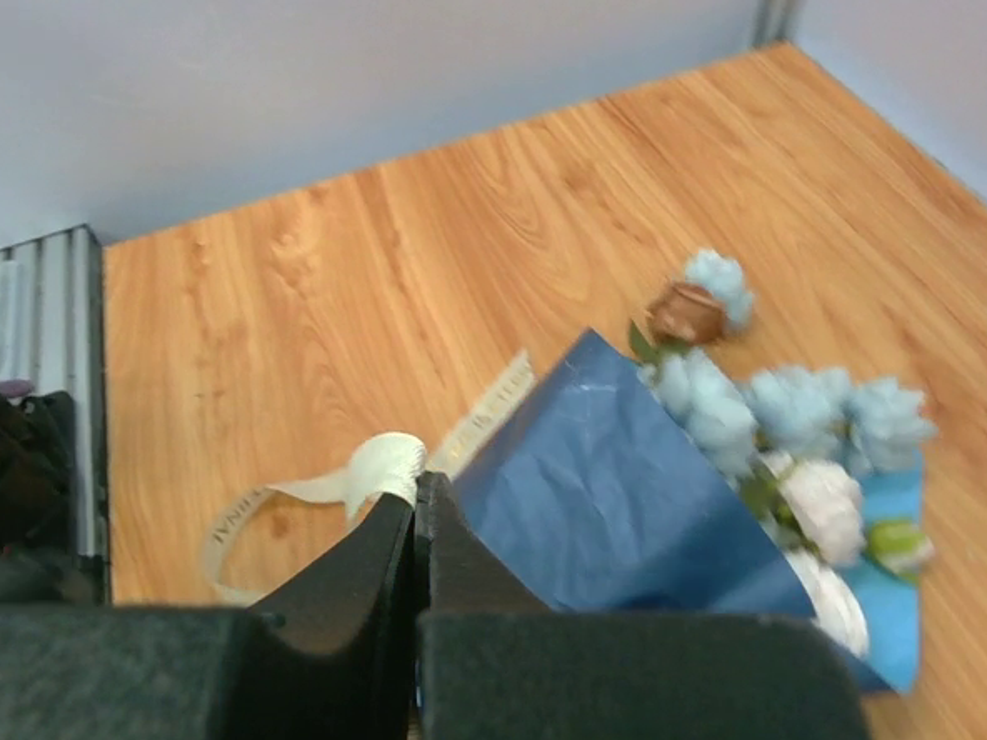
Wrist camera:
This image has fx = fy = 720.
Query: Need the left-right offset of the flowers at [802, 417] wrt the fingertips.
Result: 20.6 cm to the right.
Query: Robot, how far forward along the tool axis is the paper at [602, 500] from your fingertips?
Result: 9.7 cm.
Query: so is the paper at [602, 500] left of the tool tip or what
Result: No.
